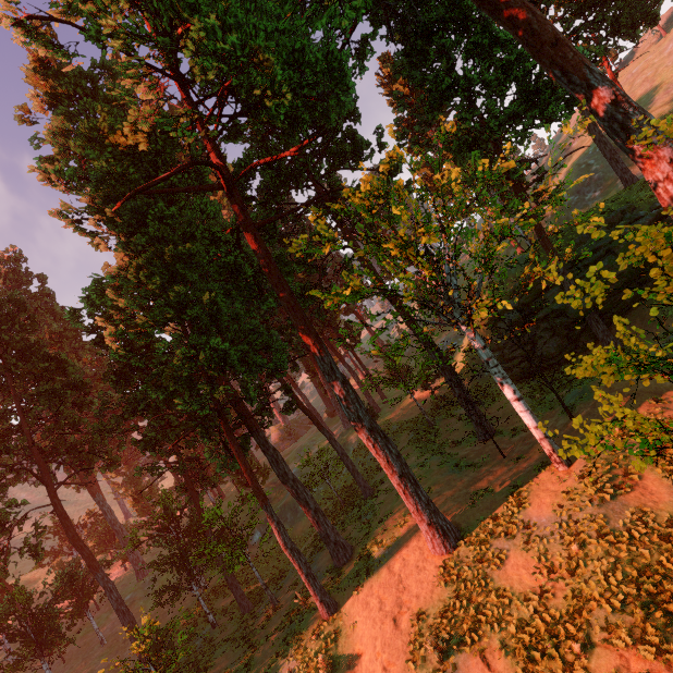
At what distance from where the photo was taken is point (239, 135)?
2244 cm

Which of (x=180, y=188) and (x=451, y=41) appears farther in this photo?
(x=451, y=41)

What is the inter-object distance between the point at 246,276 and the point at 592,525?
1889 centimetres

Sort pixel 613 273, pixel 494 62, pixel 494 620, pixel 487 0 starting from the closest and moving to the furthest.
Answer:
pixel 613 273, pixel 494 620, pixel 487 0, pixel 494 62

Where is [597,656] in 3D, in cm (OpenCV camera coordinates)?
(693, 849, 929)

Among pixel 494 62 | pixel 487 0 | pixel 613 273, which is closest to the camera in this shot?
pixel 613 273

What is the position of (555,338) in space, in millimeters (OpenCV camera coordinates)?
(16589, 133, 26171)

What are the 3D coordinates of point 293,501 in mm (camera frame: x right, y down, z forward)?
(-4554, 17543, 37294)

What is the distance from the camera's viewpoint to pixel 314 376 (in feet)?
167

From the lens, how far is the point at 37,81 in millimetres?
21882

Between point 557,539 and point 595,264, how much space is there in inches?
740

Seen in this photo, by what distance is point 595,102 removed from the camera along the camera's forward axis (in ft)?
44.5

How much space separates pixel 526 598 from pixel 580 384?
1320 centimetres

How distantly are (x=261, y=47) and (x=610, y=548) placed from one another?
68.7 ft

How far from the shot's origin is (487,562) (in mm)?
13990

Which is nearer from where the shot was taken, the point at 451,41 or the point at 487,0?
the point at 487,0

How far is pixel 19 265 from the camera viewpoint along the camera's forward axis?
142 feet

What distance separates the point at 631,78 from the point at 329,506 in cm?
7547

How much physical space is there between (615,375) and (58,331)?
168 ft

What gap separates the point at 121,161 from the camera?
18.0 m

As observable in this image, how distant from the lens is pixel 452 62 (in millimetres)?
21674

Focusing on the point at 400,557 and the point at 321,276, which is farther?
the point at 321,276

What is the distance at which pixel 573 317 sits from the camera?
78.9 feet
